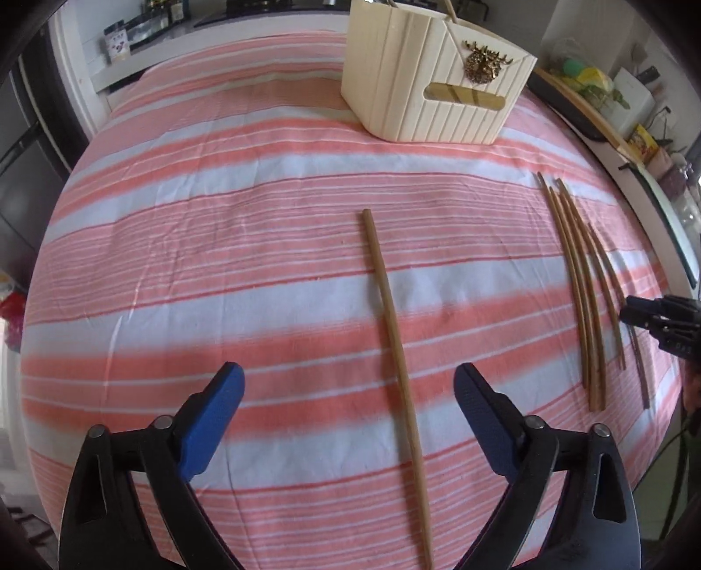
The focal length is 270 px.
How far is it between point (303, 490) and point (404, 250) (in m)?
0.149

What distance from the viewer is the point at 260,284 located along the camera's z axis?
14.7 cm

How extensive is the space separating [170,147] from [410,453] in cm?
30.1

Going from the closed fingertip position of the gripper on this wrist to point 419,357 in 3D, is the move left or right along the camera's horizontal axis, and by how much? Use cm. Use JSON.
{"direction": "right", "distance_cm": 3.9}

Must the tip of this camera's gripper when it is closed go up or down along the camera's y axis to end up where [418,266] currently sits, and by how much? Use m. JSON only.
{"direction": "up", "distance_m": 0.050}

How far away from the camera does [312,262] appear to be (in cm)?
15.6

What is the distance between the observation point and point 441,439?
0.123 m

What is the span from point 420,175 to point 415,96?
69mm

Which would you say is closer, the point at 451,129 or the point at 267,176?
the point at 267,176

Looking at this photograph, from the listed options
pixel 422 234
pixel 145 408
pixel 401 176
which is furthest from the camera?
pixel 401 176

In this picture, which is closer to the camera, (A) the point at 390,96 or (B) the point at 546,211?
(A) the point at 390,96

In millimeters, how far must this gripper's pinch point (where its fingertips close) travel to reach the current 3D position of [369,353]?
14

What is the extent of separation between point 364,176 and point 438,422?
17.2cm

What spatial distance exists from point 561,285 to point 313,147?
235 mm

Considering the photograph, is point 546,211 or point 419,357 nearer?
point 419,357

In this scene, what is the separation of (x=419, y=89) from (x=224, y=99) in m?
0.212

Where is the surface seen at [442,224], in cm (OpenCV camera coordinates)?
(6.7, -4.7, 18.0)

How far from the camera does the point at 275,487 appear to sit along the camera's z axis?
10.4 cm

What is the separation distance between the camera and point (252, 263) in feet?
0.496

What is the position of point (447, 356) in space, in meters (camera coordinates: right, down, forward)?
(0.056, 0.037, 0.142)

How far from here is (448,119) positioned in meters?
0.199

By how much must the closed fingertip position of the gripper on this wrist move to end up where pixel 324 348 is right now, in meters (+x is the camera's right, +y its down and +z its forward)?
(-0.012, -0.005, 0.006)

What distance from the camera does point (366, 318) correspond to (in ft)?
0.481

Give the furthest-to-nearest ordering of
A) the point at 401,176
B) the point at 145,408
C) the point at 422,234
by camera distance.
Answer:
the point at 401,176 → the point at 422,234 → the point at 145,408

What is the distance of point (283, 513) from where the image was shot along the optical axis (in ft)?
0.322

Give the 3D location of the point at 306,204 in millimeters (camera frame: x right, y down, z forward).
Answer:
(-28, -57, 172)

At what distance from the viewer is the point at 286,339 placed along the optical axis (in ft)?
0.448
